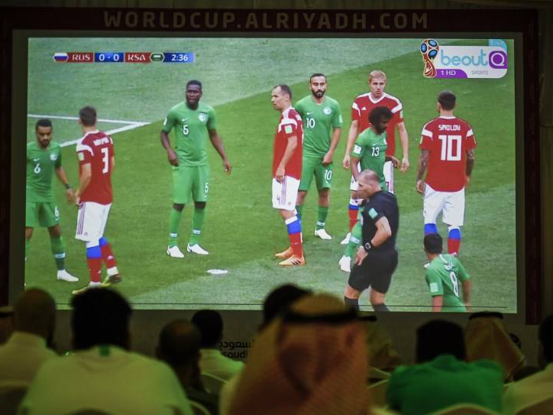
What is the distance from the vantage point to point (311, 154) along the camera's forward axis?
15070mm

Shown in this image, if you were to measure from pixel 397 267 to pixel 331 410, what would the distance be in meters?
12.5

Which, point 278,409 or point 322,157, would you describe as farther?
point 322,157

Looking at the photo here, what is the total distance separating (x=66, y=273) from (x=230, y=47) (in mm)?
2410

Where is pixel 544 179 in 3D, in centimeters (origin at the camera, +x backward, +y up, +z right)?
(-1598, 26, 248)

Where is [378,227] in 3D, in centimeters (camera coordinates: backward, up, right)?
(-1484, -17, 87)

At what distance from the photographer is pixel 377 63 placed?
14.9 meters

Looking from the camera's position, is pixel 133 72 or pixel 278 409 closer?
pixel 278 409

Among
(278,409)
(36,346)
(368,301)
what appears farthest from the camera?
(368,301)

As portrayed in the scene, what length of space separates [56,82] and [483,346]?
6.72 m

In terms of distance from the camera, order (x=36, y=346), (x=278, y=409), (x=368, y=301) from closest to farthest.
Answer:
(x=278, y=409) < (x=36, y=346) < (x=368, y=301)

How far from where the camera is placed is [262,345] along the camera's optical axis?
2.32 meters

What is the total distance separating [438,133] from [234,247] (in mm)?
2027

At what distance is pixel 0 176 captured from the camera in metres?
15.1

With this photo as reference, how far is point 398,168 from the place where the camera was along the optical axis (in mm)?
15031

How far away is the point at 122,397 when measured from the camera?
374cm

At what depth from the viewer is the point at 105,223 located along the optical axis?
15.0 m

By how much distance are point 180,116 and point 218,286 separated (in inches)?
60.4

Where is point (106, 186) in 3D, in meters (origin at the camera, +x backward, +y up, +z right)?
(-15.04, 0.19, -1.47)

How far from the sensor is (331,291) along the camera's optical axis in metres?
15.0

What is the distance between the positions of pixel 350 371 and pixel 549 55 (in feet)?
45.0

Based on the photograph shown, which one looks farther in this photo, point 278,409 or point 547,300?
point 547,300

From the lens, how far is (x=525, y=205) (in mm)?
14844
